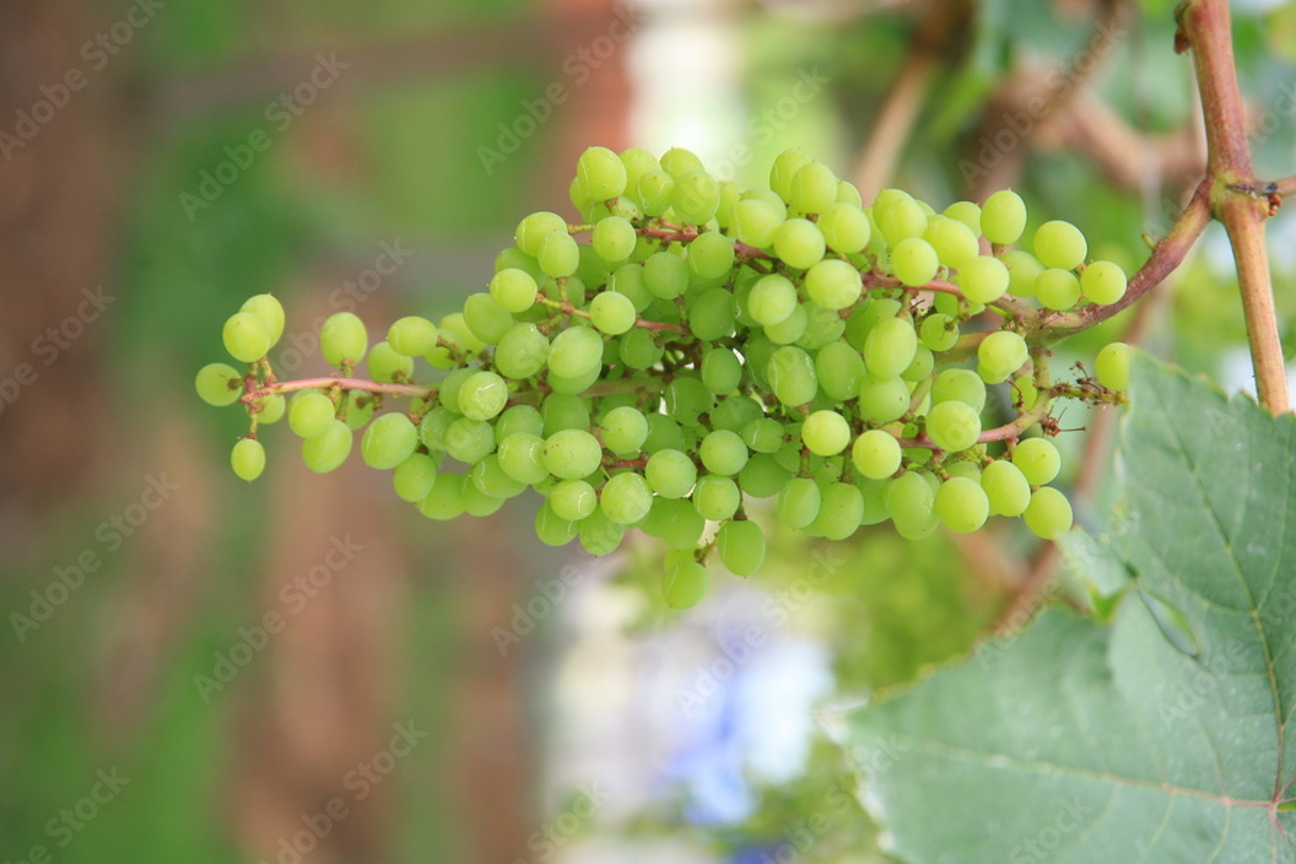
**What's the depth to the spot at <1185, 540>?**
24.4 centimeters

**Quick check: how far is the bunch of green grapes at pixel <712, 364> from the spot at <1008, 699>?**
7.7 centimeters

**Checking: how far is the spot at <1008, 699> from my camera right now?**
23.6 centimeters

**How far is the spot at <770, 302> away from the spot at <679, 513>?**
4.7 centimeters

